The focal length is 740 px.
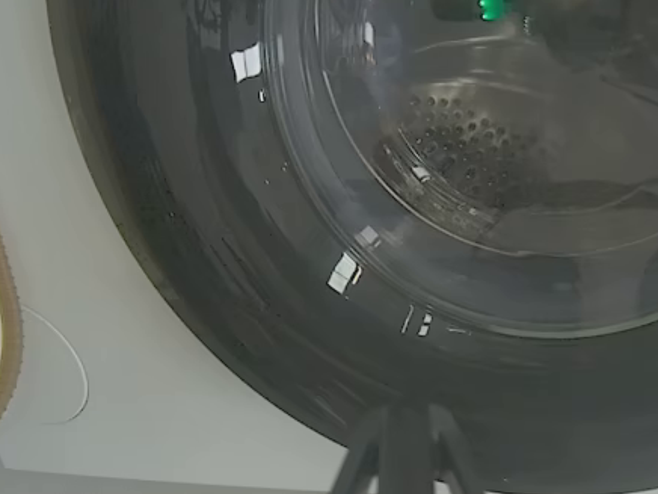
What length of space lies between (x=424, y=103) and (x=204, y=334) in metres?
0.175

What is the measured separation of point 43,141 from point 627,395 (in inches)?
14.11

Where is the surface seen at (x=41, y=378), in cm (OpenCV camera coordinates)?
(-19.9, 9.4, 53.7)

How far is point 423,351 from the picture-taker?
0.402m

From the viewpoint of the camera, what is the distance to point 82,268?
0.481 m

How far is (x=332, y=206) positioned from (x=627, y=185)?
0.515ft

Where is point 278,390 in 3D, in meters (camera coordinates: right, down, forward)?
(-0.027, 0.083, 0.421)

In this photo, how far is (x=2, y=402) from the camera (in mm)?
447

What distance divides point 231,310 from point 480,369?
0.459 ft

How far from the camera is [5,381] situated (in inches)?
17.75

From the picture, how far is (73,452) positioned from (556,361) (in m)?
0.373

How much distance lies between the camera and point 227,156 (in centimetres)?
38.4

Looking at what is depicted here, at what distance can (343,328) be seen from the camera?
0.406 metres

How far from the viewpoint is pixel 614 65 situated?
0.346 metres

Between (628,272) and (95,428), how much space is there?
0.387 meters

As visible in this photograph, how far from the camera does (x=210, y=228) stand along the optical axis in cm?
39.4

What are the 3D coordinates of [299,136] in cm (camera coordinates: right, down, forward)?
(-1.3, -5.7, 39.7)

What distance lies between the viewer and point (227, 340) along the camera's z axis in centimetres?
41.3
